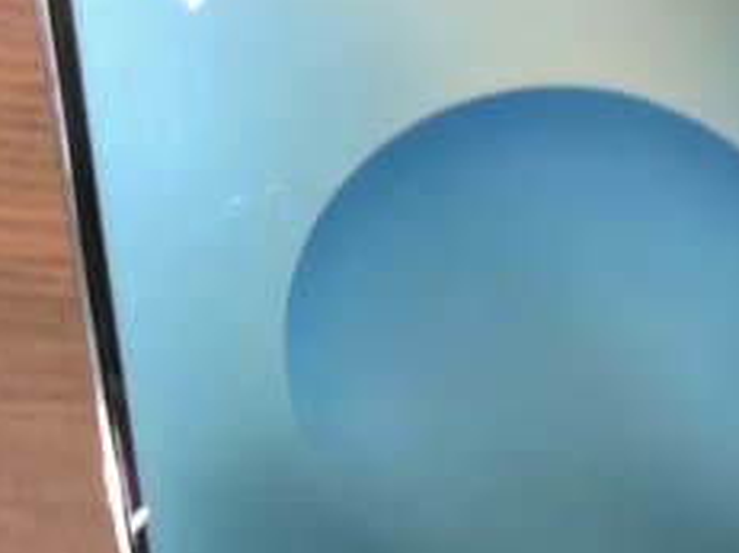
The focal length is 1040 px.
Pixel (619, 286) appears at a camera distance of 6.9 cm.
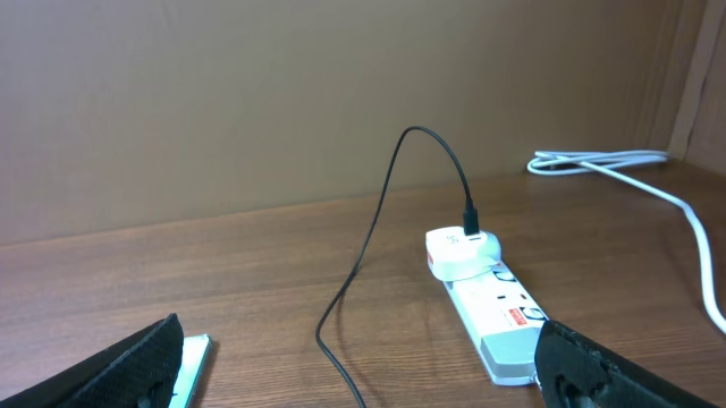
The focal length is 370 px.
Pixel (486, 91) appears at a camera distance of 57.7 cm.
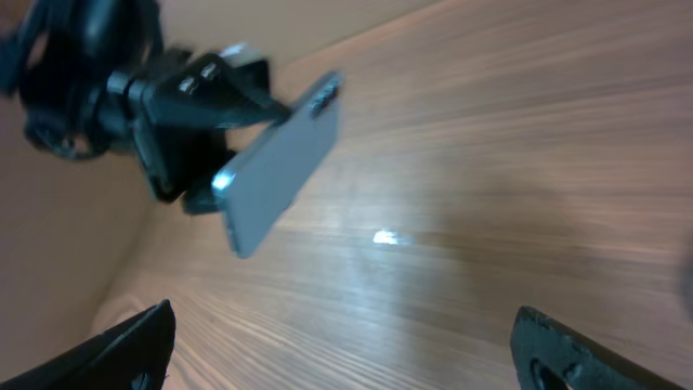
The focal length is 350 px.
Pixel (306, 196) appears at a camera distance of 50.9 cm.
